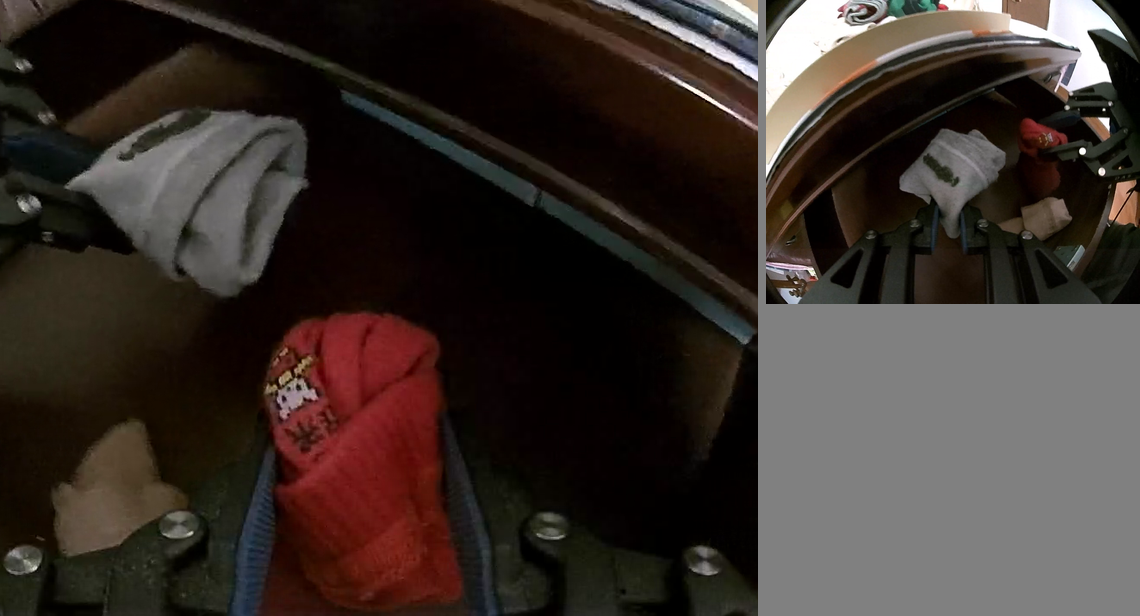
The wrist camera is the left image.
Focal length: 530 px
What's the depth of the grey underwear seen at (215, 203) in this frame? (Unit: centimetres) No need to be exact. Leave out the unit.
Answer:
16
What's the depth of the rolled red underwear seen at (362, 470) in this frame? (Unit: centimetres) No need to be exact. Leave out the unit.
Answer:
10
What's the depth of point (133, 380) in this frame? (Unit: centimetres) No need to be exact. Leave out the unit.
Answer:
21
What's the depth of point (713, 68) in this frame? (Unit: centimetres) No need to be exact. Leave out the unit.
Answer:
10
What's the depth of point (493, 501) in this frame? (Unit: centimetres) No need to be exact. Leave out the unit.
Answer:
9
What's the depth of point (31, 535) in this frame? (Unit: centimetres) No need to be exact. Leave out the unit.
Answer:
17
